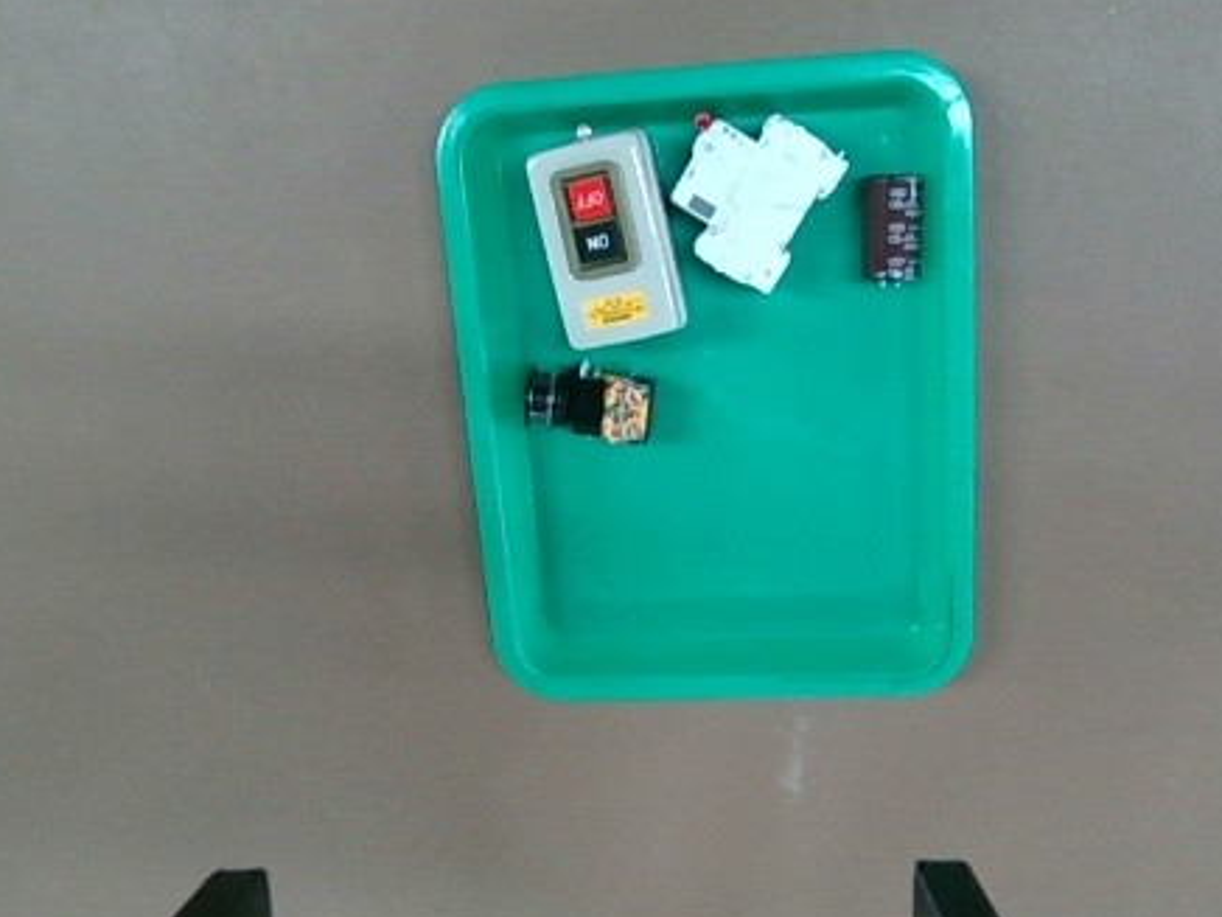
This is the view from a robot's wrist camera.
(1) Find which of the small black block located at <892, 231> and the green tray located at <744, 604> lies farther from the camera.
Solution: green tray
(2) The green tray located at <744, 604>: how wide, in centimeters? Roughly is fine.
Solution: 26
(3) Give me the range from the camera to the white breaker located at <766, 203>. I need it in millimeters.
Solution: 525
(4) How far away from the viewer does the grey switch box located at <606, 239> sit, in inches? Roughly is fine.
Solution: 20
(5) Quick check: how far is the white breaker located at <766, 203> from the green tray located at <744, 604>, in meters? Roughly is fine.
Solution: 0.22
